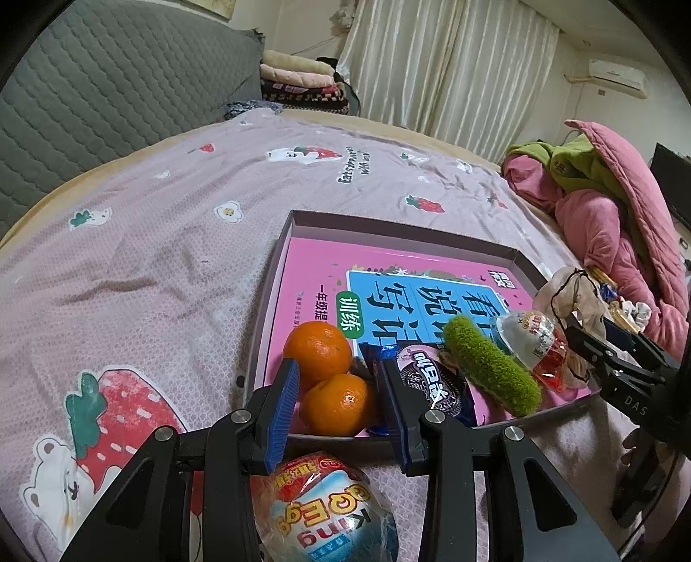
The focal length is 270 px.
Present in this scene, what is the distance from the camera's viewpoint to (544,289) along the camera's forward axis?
0.195 metres

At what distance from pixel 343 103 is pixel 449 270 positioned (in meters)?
1.817

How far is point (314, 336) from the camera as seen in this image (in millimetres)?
140

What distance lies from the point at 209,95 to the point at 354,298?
1149 millimetres

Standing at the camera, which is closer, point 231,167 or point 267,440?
point 267,440

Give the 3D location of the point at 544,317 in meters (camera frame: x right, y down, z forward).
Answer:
(0.151, 0.016, 0.156)

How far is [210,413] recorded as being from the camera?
0.405 feet

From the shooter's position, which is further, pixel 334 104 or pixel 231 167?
pixel 334 104

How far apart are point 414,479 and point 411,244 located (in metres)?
0.241

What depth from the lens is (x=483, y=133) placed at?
7.032ft

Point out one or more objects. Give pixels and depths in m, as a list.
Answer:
- wrapped King Egg (328, 514): 0.067 m
- blue snack packet (432, 381): 0.132 m

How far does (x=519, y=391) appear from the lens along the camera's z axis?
0.110 m

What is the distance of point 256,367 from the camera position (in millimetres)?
133

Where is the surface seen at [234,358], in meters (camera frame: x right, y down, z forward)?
(-0.069, 0.040, 0.160)

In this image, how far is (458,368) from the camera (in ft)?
0.458

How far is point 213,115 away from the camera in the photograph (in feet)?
2.805

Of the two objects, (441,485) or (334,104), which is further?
(334,104)

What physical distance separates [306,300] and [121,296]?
16.7 cm
